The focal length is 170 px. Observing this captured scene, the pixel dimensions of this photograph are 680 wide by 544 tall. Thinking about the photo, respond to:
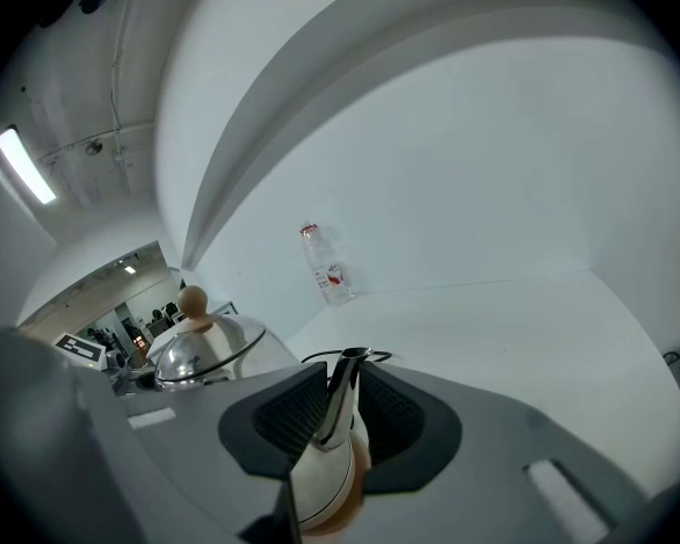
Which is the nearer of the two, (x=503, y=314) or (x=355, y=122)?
(x=503, y=314)

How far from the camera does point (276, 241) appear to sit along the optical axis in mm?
769

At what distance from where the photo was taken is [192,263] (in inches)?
82.56

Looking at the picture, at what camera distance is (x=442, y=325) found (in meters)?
0.324

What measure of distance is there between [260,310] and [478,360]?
1341 mm

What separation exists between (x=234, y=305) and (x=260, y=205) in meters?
1.338

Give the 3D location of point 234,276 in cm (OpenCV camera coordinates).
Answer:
(-82.9, 3.2, 127.4)

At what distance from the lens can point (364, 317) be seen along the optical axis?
0.474m

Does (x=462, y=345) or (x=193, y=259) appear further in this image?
(x=193, y=259)

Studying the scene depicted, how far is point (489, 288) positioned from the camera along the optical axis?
0.345 metres

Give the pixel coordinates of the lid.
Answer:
[202,339]

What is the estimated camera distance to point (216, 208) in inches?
39.53

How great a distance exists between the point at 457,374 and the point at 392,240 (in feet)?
1.167

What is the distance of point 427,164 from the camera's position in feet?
1.108

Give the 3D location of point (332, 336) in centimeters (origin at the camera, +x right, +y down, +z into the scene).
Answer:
(-2.1, 17.4, 45.0)

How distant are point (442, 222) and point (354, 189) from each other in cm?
25.1

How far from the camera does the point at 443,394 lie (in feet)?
0.192

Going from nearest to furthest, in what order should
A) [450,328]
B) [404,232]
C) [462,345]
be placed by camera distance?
[462,345]
[450,328]
[404,232]
